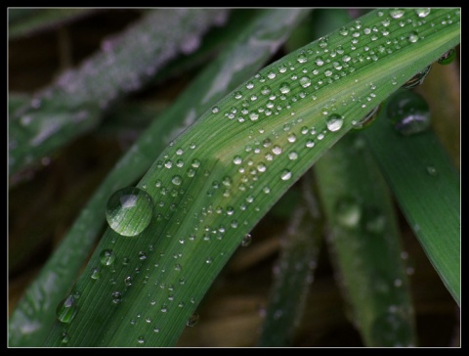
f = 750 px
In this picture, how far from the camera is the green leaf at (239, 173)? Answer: Estimated at 6.5 cm.
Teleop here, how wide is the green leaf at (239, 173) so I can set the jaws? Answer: I'd put it at 1.0 cm.
